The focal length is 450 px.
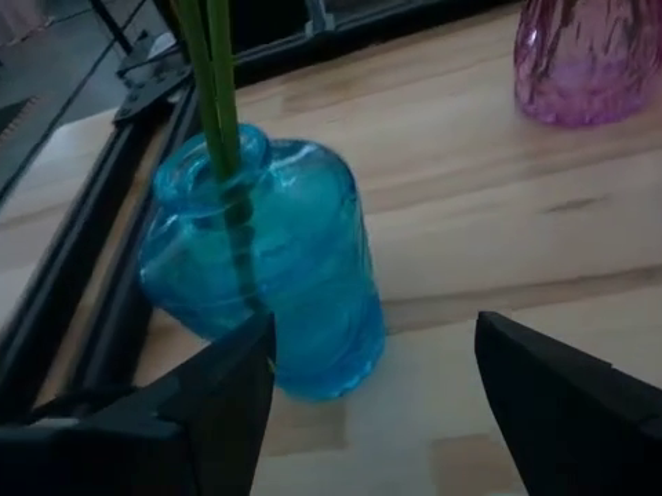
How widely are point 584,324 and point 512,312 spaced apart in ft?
0.081

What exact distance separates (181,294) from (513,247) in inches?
5.41

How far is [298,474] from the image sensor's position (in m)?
0.156

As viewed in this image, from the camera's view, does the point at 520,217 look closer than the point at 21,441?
No

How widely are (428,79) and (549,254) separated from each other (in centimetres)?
16.0

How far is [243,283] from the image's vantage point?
0.381ft

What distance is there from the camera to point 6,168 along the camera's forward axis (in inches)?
99.76

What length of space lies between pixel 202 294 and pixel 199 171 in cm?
3.3

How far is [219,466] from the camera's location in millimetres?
66

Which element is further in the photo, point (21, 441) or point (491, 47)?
point (491, 47)

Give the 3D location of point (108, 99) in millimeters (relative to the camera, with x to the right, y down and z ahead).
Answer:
(-1338, -890, 2693)

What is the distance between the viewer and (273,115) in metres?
0.322

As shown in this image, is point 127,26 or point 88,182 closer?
point 88,182

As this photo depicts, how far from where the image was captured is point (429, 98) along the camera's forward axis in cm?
27.7

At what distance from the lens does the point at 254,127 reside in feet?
0.401

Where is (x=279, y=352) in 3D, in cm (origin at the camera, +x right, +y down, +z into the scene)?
(-1.6, 3.1, 13.4)

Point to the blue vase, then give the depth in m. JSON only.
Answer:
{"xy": [264, 269], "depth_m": 0.116}

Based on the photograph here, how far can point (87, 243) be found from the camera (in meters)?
0.273
